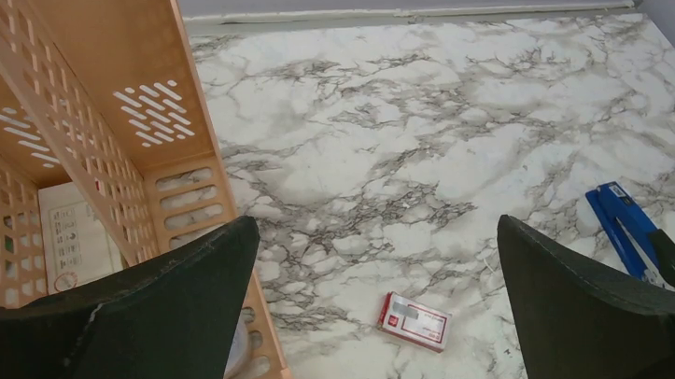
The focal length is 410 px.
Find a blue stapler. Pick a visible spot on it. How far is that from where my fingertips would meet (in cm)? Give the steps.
Where the fingertips would meet: at (376, 225), depth ≈ 14.9 cm
Blue stapler: at (618, 211), depth ≈ 51.6 cm
Forward = object depth - fingertip depth = 51.6 - 14.9 = 36.7 cm
Right of the fingertips ≈ 29.3 cm
Down from the fingertips ≈ 3.0 cm
Straight-line distance = sqrt(forward^2 + right^2 + down^2) = sqrt(36.7^2 + 29.3^2 + 3.0^2) = 47.1 cm
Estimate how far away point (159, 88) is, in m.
0.345
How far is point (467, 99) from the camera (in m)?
0.598
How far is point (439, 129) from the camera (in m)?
0.558
